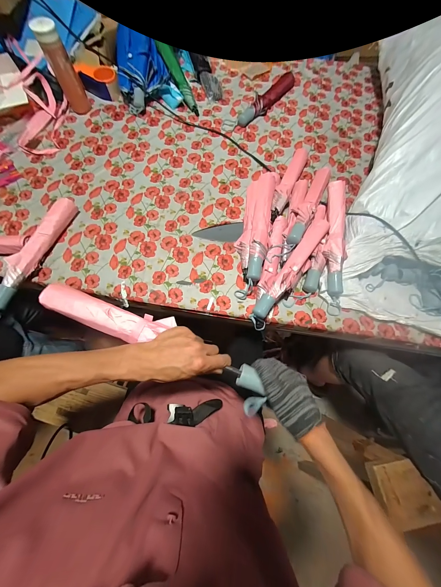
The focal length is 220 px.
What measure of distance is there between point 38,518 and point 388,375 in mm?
787

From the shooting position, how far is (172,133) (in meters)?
0.844

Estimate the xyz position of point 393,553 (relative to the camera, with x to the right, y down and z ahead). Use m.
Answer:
(0.202, 0.305, 0.259)

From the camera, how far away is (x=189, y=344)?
35.2 centimetres

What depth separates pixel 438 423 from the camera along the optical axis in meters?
0.550

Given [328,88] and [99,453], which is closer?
[99,453]

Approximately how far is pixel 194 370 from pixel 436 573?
5.853ft

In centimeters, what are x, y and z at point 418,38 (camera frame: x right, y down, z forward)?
(66.3, -85.5, 74.3)

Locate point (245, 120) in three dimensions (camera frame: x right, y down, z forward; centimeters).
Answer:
(9.7, -66.4, 84.9)

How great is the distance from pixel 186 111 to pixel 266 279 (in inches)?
31.28

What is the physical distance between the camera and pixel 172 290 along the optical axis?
622 mm

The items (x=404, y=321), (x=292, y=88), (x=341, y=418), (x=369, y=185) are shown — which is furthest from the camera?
(x=341, y=418)

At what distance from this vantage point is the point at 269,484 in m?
1.088

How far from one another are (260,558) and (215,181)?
33.84 inches

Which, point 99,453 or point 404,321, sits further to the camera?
point 404,321

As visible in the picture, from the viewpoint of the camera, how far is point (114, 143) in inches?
32.36

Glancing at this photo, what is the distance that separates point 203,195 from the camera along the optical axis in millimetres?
744

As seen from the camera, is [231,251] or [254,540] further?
[231,251]

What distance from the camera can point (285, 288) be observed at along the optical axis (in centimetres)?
56.6

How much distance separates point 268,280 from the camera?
603 mm

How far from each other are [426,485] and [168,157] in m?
1.246

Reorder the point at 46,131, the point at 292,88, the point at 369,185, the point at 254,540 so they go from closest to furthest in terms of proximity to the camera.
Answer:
the point at 254,540 → the point at 369,185 → the point at 46,131 → the point at 292,88

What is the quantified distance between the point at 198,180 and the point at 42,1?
40.34 inches
